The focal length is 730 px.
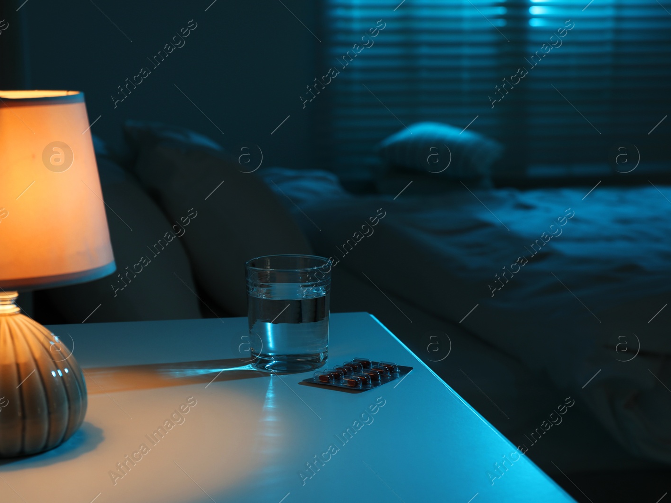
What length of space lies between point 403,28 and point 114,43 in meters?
1.32

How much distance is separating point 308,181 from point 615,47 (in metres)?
2.10

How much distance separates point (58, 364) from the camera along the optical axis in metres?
0.61

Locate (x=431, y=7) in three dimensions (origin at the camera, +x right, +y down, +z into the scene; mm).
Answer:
(458, -1163, 3477)

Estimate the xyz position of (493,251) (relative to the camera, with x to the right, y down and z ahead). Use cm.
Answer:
(35, 0, 161)

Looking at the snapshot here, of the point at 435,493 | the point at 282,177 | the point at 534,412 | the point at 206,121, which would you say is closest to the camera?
the point at 435,493

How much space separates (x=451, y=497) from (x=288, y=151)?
9.84 ft

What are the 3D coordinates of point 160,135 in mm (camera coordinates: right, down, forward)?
(-359, -238, 1499)

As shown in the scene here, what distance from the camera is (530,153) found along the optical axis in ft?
12.0

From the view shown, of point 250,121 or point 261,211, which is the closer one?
point 261,211

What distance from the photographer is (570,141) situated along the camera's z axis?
12.1ft

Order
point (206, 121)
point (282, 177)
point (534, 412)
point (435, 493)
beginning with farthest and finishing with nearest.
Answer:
point (206, 121) → point (282, 177) → point (534, 412) → point (435, 493)

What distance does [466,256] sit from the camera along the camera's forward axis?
1572 millimetres

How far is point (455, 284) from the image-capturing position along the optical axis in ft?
4.75

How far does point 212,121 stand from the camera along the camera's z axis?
10.8 feet

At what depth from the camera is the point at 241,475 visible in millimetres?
567

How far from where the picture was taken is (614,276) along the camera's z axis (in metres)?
1.42

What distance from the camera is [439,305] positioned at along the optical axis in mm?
1452

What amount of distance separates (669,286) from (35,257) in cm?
113

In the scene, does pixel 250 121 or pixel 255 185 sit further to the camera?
pixel 250 121

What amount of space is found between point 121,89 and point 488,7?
1.77m

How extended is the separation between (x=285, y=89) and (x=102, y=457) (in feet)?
9.55

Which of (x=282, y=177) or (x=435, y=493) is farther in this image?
(x=282, y=177)
